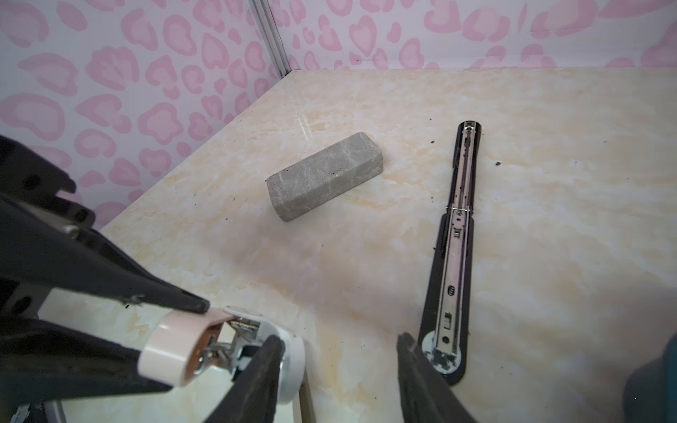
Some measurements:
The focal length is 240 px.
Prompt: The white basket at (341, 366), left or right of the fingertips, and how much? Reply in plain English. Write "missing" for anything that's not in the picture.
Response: missing

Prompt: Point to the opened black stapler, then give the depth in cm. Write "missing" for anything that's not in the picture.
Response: (453, 263), 21cm

